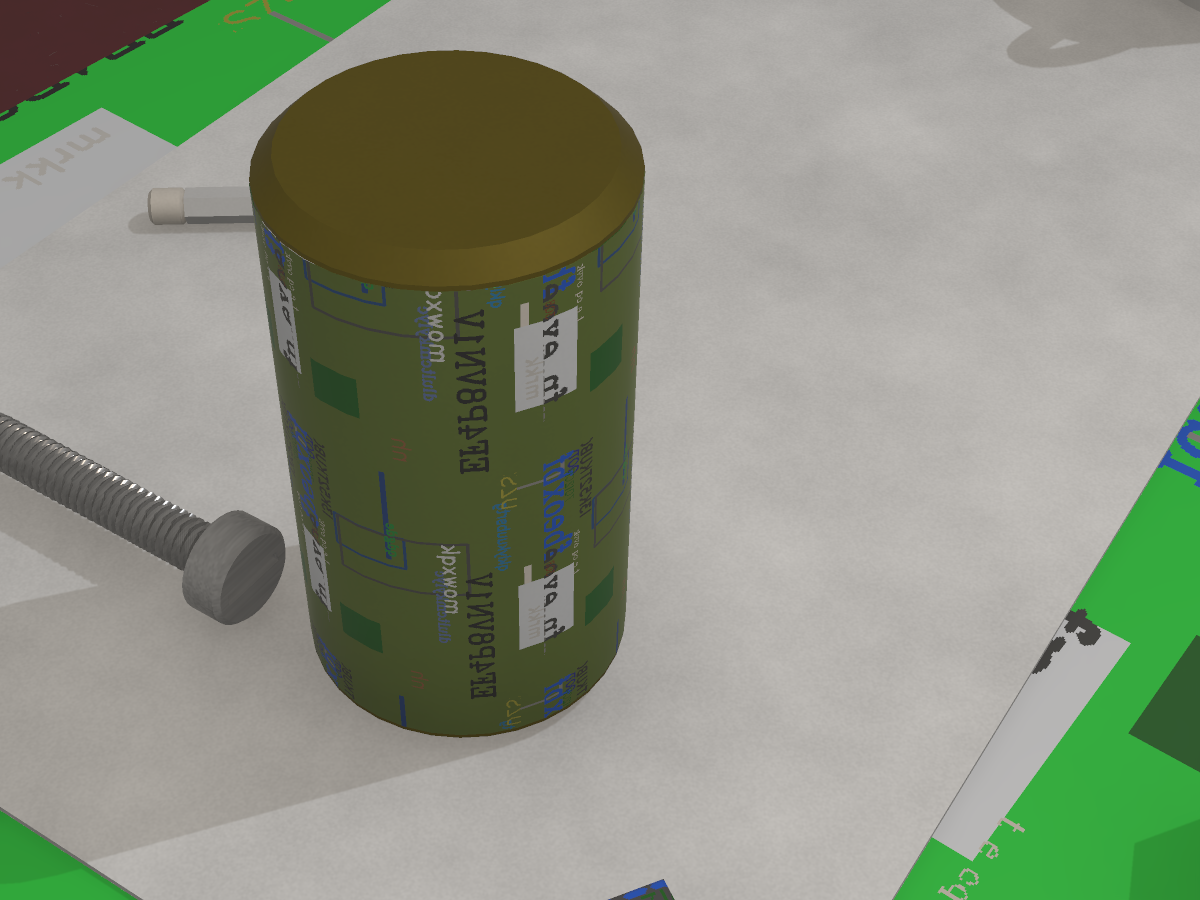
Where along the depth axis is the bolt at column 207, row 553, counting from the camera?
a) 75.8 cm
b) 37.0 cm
b)
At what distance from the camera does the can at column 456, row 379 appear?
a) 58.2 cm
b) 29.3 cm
b)
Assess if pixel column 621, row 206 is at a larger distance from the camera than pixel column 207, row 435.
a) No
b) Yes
a)
